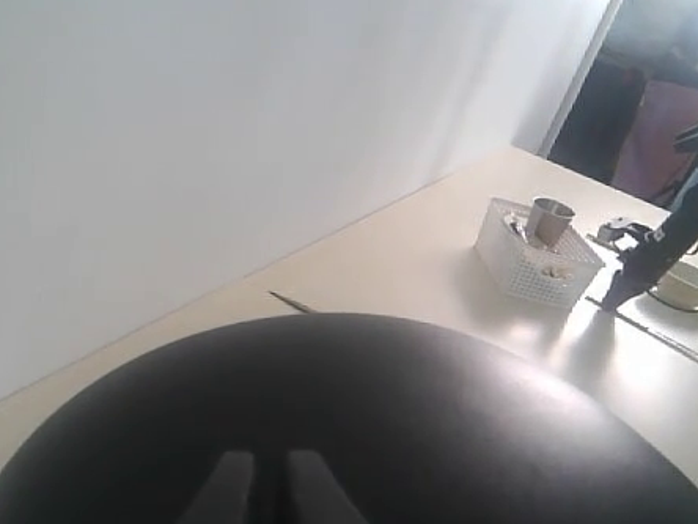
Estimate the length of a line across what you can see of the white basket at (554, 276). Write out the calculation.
Physical size ~ 19.1 cm
Edges: (482, 231), (587, 285)
Size in the image = sqrt((587 - 482)**2 + (285 - 231)**2) = 118 px
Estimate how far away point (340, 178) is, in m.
1.073
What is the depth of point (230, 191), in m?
0.837
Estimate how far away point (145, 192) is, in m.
0.711
